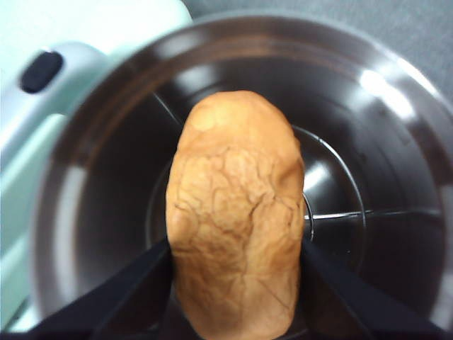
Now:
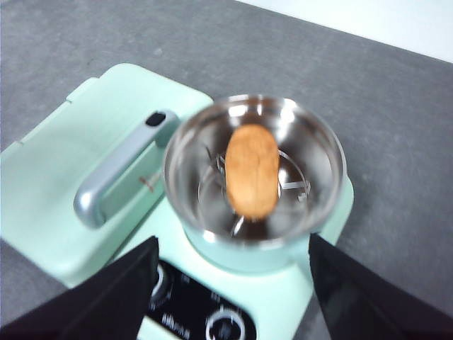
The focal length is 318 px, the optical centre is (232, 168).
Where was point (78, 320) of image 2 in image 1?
on the gripper
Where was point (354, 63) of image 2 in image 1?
out of view
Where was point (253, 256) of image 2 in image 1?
out of view
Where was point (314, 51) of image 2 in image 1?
out of view
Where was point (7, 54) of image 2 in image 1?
out of view
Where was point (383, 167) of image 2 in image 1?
out of view
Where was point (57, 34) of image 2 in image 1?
out of view
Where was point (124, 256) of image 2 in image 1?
on the gripper
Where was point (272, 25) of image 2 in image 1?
out of view
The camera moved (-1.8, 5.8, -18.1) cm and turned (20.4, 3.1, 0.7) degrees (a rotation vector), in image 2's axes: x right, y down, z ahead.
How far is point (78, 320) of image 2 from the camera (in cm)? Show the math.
In image 1: it moves with the camera, so can't triangulate
Depth by eye: about 7.1 cm
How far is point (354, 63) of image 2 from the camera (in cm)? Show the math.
In image 1: out of view, so can't triangulate
Depth by eye: about 54.7 cm
